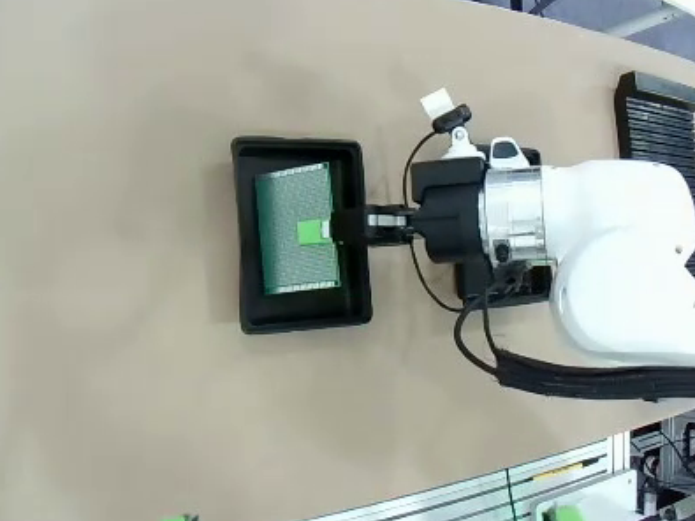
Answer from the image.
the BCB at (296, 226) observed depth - 23.9 inches.
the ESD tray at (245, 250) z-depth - 24.1 inches.
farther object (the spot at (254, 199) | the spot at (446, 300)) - The spot at (446, 300).
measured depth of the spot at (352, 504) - 25.9 inches.
